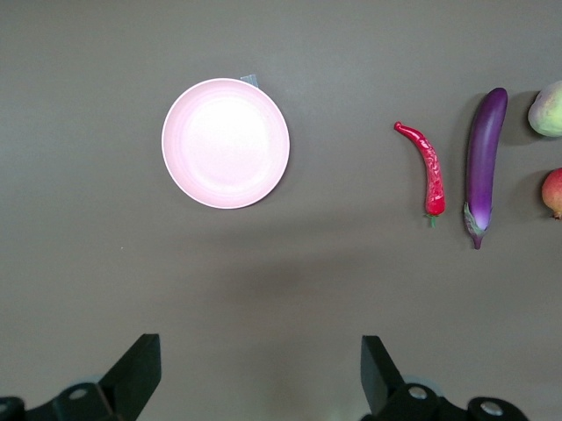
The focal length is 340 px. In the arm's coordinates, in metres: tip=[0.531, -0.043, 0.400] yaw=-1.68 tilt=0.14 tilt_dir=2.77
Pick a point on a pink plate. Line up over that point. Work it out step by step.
Pink plate: at (225, 133)
Where the gripper would land: (285, 197)
Error right in the picture ≈ -0.092 m
Error up in the picture ≈ 0.106 m
Picture right, in the arm's axes = (cos(yaw), sin(yaw)) = (cos(-1.68), sin(-1.68)) = (-0.109, -0.994)
Picture up, in the arm's axes = (-sin(yaw), cos(yaw)) = (0.994, -0.109)
Move = error right · picture right + error up · picture up = -0.092 · (-0.109, -0.994) + 0.106 · (0.994, -0.109) = (0.115, 0.080) m
New position = tip + move = (0.531, -0.043) + (0.115, 0.080) = (0.646, 0.037) m
Length of the move = √(0.115² + 0.080²) = 0.140 m
Lined up before the move (within 0.02 m)? 0.140 ≥ 0.02, so no
